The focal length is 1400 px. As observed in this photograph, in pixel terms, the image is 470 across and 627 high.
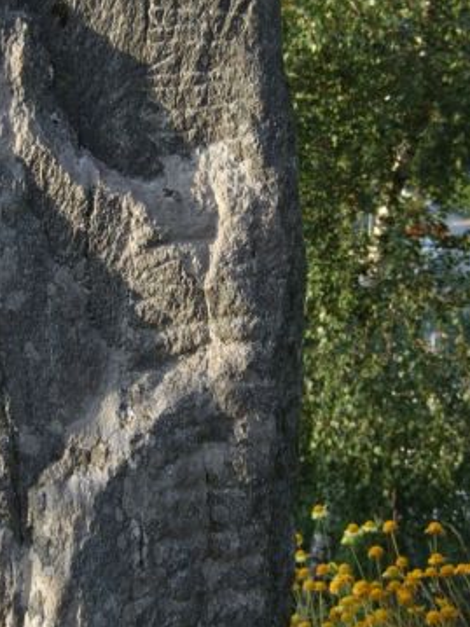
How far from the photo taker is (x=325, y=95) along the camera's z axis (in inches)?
325

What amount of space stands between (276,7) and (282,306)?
731 millimetres

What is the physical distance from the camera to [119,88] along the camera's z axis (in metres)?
3.36

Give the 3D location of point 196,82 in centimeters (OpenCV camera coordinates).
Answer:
(-9, -55, 332)

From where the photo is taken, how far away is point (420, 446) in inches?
325

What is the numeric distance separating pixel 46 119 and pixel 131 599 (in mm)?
1138

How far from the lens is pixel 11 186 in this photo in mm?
3227

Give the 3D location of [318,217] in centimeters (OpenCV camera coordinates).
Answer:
(51, -59, 856)

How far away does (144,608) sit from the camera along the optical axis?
10.8ft

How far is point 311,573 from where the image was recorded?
7176 mm

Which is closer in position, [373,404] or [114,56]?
[114,56]

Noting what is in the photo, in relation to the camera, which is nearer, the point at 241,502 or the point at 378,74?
the point at 241,502

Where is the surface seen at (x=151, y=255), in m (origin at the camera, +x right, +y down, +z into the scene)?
(-0.20, -0.14, 3.28)

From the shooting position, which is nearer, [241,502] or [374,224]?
[241,502]

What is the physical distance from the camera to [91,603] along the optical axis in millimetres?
3258

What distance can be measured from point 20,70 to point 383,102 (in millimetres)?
5049

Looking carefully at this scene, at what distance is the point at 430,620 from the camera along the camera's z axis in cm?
449

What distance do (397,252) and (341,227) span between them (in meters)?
0.45

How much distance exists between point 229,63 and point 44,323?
2.48 ft

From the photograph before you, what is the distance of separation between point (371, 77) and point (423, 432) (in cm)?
205

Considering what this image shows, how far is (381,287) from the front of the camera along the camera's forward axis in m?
8.34
